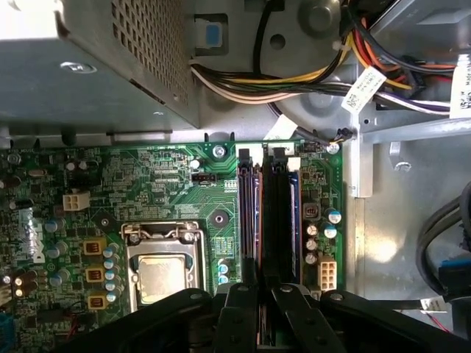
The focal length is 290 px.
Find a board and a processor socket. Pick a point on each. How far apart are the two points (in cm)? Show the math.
Board: pixel (149, 183), depth ≈ 18.7 cm
Processor socket: pixel (164, 250), depth ≈ 18.6 cm
Difference in the image plane ≈ 4.4 cm
Depth difference = 18.7 − 18.6 = 0.1 cm
Total distance = √(difference in the image plane² + depth difference²) = √(4.4² + 0.1²) = 4.4 cm
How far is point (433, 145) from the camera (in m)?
0.20
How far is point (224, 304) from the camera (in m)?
0.11
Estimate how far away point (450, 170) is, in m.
0.20
